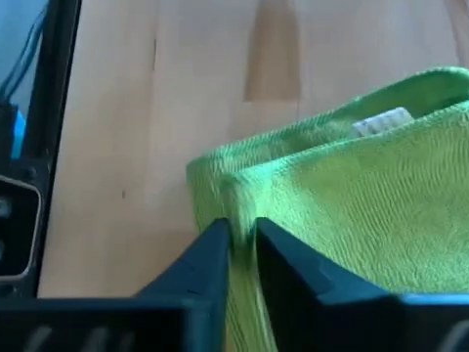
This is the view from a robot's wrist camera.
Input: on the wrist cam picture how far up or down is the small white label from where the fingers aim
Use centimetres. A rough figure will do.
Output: up: 3
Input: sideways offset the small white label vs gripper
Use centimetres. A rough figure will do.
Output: right: 7
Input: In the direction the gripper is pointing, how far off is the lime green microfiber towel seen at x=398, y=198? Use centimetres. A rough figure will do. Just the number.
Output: 2
